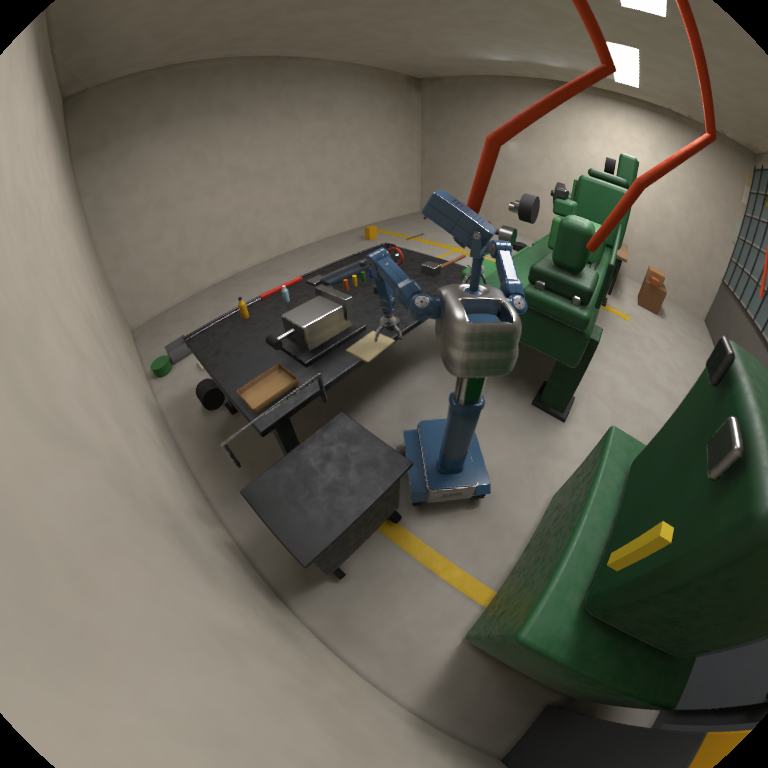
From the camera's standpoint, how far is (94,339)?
1175 millimetres

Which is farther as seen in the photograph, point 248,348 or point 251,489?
point 248,348

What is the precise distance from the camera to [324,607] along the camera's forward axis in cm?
143.8

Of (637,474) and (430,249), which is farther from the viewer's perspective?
(430,249)

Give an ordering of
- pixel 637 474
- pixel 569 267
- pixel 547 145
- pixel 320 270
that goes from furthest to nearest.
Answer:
pixel 547 145 → pixel 320 270 → pixel 569 267 → pixel 637 474

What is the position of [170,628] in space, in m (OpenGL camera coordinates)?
(-0.426, -0.488, -0.359)

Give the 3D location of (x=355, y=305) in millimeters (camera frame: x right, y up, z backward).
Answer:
(-212, 584, -2208)

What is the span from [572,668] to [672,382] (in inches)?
152.04

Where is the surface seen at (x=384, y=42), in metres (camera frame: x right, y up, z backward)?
(0.009, 5.816, -2.811)

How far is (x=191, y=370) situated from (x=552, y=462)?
372.9cm

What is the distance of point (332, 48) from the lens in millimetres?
2943

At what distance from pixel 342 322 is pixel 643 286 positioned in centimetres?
567.1

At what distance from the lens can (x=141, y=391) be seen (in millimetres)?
2058

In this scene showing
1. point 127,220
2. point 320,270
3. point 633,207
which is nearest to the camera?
point 320,270

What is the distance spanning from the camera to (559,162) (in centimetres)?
468.8

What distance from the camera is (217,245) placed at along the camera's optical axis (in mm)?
4414

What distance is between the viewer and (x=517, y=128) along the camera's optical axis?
791 millimetres

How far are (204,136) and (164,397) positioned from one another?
13.572 feet

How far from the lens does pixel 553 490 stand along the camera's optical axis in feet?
6.32

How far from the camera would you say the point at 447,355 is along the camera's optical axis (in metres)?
1.16

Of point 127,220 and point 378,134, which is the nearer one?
point 127,220

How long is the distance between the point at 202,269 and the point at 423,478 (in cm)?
500.6

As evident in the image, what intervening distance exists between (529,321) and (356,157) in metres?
5.96
